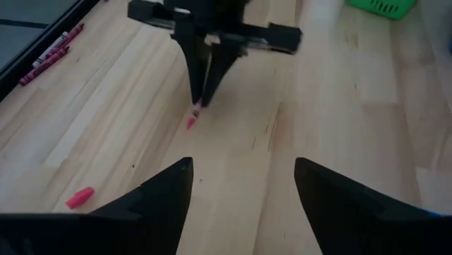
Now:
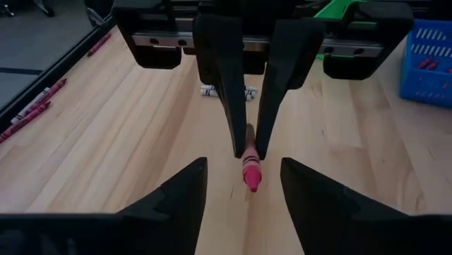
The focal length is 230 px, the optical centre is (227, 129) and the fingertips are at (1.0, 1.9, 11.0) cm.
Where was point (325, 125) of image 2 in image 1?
[358, 79]
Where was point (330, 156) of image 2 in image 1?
[361, 111]
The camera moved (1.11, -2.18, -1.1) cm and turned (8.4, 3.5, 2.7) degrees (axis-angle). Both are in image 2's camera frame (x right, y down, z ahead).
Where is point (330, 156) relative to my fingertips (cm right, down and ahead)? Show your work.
Match in image 1: (361, 111)
Lens distortion: small
Without the rotation = (361, 111) rotated by (-8.4, -3.5, -2.7) degrees = (342, 139)
Disparity in y = 139 - 156 = -17 px
Pixels from centre = 139 - 129 = 10 px
Depth = (focal length * move down - pixels from centre * move ahead) / disparity = (230 * (-2.18) - 10 * (-1.1)) / (-17) = (-501.4 - (-11)) / (-17) = -490.4 / (-17) = 28.8 cm
Right of the camera = (x - centre x) * depth / focal length = (330 - 227) * 28.8 / 230 = 12.9 cm
Down from the camera = (y - centre y) * depth / focal length = (156 - 129) * 28.8 / 230 = 3.4 cm
Offset = (right, down, depth) - fingertips = (12.9, 3.4, 28.8) - (1.0, 1.9, 11.0) = (11.9, 1.5, 17.8) cm
Between the fingers? no
